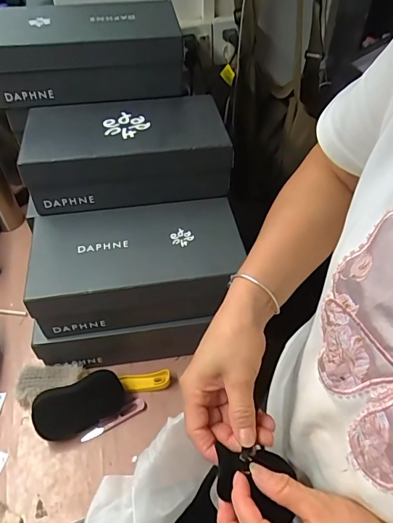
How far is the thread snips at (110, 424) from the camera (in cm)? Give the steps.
Edge pixels: (82, 442), (144, 401)
Real span ≈ 11.0 cm
Apparent span = √((144 - 82)² + (442 - 401)²) = 74 px
Focal length ≈ 410 px
Depth = focal length · real span / apparent span = 410 · 11.0 / 74 = 60.9 cm
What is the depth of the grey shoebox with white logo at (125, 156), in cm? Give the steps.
Edge pixels: (17, 164), (231, 144)
Real span ≈ 34.1 cm
Apparent span = √((231 - 17)² + (164 - 144)²) = 215 px
Depth = focal length · real span / apparent span = 410 · 34.1 / 215 = 65.0 cm
